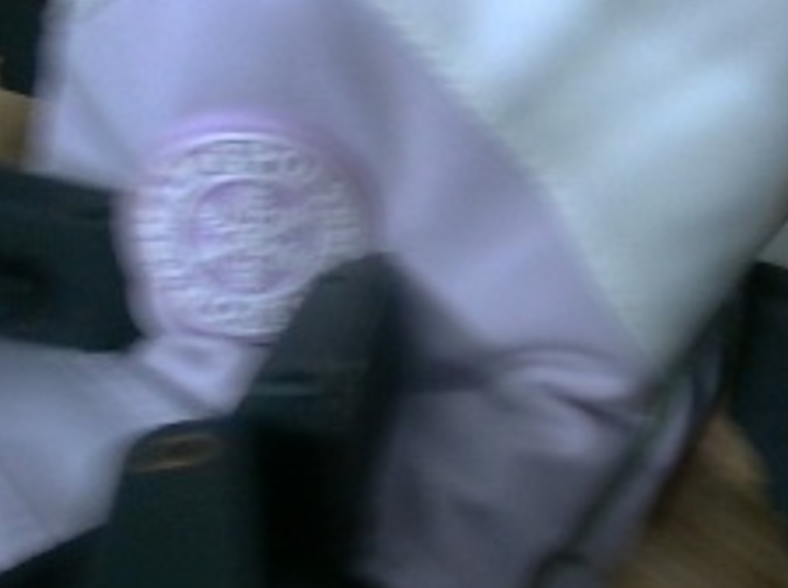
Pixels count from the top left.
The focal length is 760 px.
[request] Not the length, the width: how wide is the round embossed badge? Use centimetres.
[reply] 2.6
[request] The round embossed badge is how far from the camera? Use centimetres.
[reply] 8.8
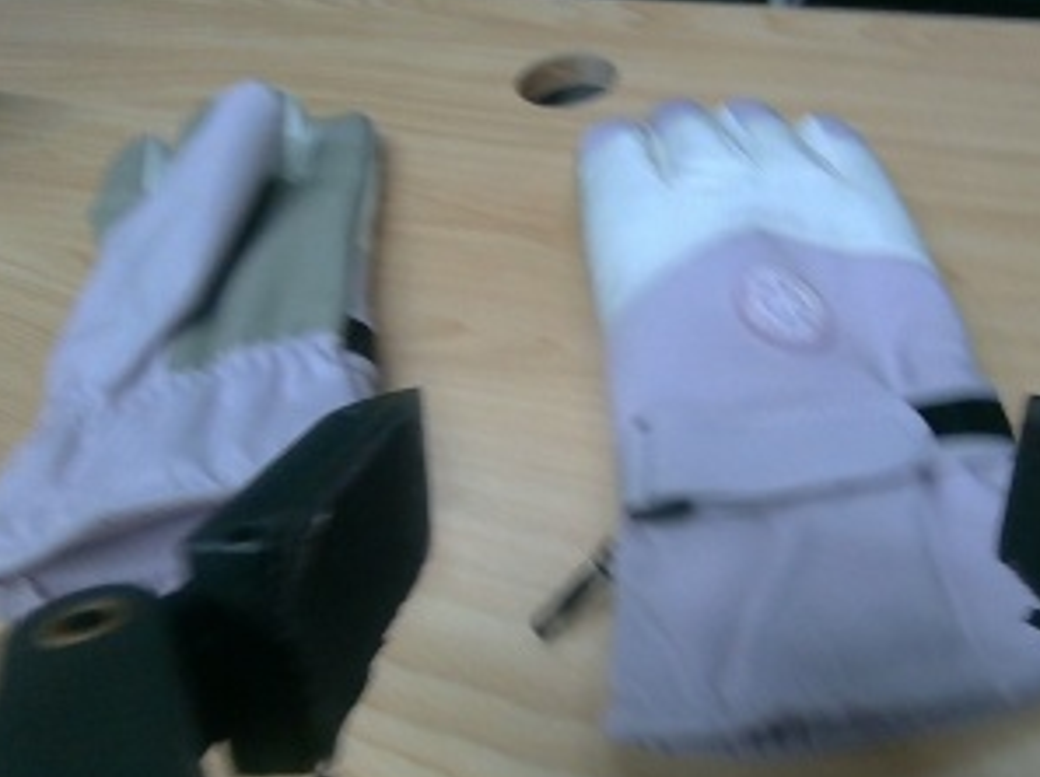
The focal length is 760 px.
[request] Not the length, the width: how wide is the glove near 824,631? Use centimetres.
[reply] 9.9
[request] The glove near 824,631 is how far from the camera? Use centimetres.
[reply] 16.1
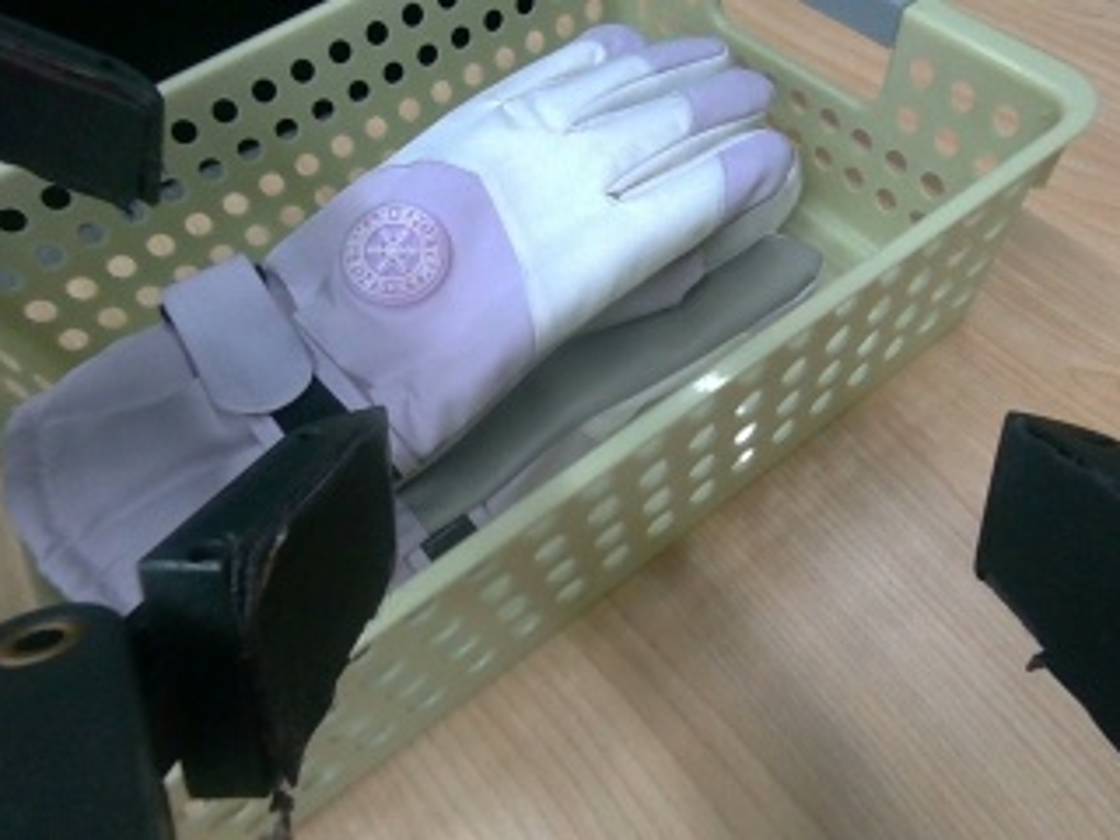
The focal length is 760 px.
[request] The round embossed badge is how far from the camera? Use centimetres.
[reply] 21.0
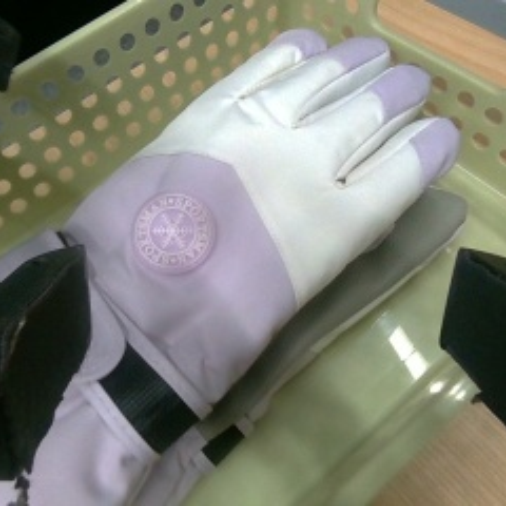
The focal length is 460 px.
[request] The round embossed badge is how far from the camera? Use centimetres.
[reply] 16.4
